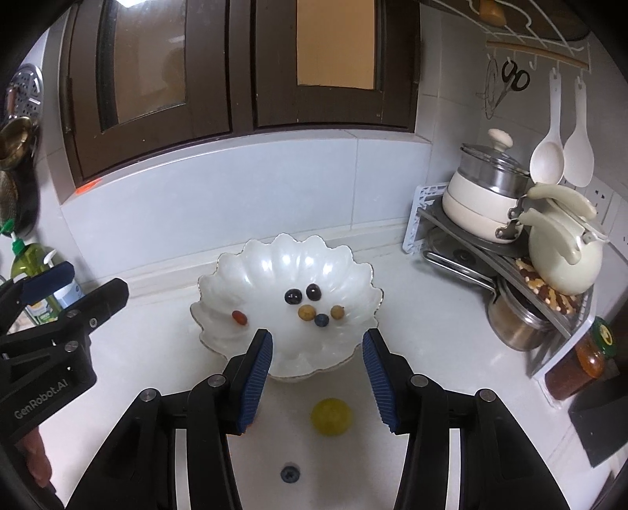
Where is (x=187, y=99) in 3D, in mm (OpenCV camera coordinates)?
(-232, -301, 303)

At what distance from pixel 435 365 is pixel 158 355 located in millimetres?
447

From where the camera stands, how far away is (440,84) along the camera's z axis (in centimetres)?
34.5

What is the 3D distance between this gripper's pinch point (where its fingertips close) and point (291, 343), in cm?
23.7

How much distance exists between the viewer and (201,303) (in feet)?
1.109

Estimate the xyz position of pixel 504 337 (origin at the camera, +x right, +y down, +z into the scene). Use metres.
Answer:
(0.341, 0.125, 0.331)

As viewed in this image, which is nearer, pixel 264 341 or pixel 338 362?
pixel 264 341

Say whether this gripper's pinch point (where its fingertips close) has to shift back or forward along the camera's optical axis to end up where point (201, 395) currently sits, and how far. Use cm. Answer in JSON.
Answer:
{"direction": "back", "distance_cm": 6.3}

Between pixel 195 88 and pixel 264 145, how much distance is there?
181 millimetres

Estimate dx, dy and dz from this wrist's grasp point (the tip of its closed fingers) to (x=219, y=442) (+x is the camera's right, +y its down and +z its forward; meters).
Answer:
(-0.028, 0.010, -0.080)

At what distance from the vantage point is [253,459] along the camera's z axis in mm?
219

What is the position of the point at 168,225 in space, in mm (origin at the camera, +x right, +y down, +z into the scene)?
(-271, -80, 374)

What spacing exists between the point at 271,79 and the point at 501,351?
0.638 metres

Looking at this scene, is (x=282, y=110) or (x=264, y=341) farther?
(x=282, y=110)

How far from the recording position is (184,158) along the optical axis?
317mm

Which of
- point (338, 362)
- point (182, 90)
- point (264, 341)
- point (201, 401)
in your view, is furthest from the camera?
point (182, 90)

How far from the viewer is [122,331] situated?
34.7cm

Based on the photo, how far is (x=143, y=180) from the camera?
1.011 feet

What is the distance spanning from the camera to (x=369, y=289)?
1.215ft

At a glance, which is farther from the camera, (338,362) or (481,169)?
(481,169)

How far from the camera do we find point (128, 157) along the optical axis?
0.318 metres

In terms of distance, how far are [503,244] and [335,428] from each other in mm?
393

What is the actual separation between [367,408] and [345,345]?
0.306ft

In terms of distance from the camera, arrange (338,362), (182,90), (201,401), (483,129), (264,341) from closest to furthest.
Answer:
(201,401) < (264,341) < (338,362) < (182,90) < (483,129)

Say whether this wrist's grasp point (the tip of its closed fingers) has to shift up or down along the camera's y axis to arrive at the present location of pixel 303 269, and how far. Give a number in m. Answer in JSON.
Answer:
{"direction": "up", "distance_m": 0.036}

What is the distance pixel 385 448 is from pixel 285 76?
595mm

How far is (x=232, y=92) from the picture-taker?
0.324 m
